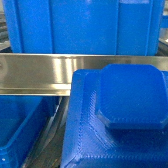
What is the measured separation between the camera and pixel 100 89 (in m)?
0.063

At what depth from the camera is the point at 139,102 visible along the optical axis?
0.060 m

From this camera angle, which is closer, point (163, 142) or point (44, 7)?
point (163, 142)

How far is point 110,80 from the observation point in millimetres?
66

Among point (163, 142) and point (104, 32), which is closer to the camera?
point (163, 142)

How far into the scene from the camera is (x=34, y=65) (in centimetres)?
38.4

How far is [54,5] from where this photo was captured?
1.126 ft

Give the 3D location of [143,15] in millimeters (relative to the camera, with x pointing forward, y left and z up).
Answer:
(336, -117, 136)

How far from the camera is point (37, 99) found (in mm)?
1022

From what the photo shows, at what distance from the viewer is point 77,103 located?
67 millimetres

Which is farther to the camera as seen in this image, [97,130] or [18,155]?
[18,155]

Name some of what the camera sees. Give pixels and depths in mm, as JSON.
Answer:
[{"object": "shelf rail", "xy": [25, 72], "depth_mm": 394}, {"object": "tall blue container", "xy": [86, 13], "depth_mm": 343}]

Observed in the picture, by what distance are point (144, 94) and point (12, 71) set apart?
379mm

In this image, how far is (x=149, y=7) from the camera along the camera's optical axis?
1.081 feet

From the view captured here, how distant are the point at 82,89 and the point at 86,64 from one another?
30.6cm

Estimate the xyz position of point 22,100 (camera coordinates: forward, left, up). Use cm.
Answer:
(104.5, 34.6, -9.2)

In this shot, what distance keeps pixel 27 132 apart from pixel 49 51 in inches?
22.58
